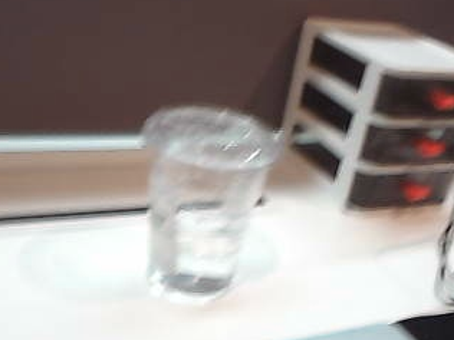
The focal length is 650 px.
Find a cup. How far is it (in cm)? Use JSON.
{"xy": [214, 152], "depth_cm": 41.7}
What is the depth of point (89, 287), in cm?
46.1
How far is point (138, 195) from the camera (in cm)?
59.9
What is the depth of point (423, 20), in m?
0.77
